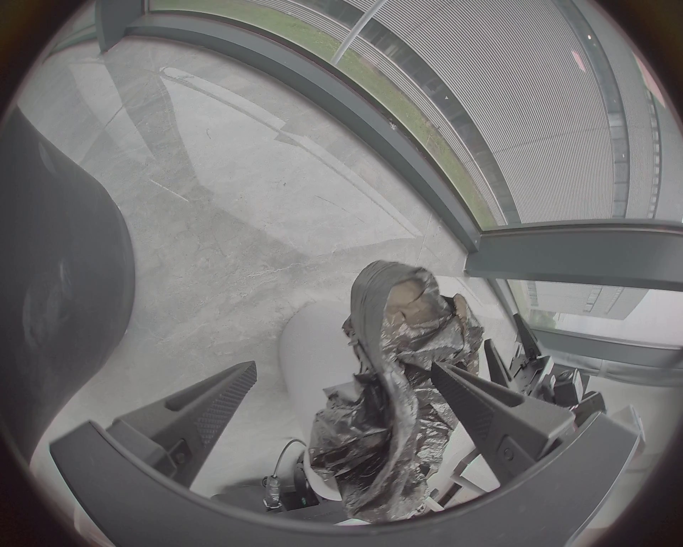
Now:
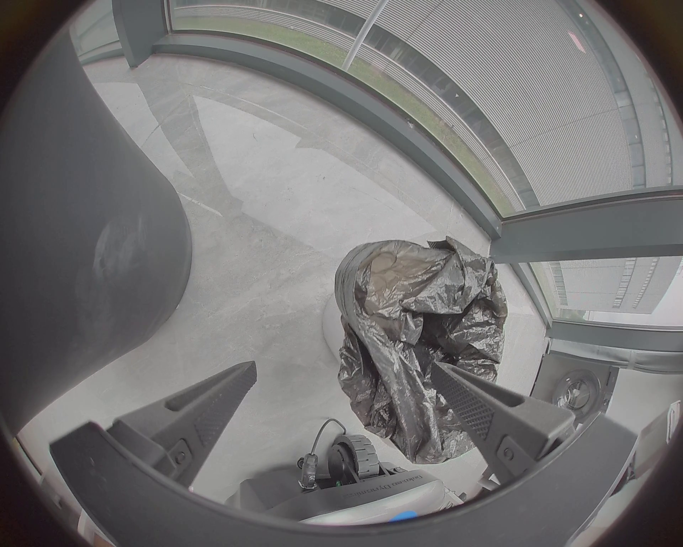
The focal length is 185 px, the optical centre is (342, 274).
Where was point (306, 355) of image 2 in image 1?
[263, 381]
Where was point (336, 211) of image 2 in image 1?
[296, 223]
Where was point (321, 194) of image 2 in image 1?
[279, 204]
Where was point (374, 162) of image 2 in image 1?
[346, 165]
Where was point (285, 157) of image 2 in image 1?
[240, 158]
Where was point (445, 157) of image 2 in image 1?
[428, 164]
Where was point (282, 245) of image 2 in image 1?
[232, 265]
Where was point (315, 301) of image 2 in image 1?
[270, 326]
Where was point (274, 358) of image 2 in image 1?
hidden
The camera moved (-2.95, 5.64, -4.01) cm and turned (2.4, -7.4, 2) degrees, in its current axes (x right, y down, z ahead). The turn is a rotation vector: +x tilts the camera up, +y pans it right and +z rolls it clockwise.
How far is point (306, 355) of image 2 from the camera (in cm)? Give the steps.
Same point in image 1: (263, 381)
Lens distortion: too large to triangulate
Depth by eye ~ 34.8 cm
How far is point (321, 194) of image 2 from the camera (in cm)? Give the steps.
Same point in image 1: (279, 204)
Lens distortion: small
With the camera's turn undone = (279, 204) rotated by (-2.4, 7.4, -2) degrees = (303, 217)
Parallax in y = 217 - 194 = 23 px
Pixels from centre = 217 - 274 = -57 px
Depth = (focal length * move down - pixels from centre * move ahead) / parallax = (185 * 5.64 - (-57) * (-4.01)) / 23 = (1043.4 - 228.57) / 23 = 814.83 / 23 = 35.4 cm
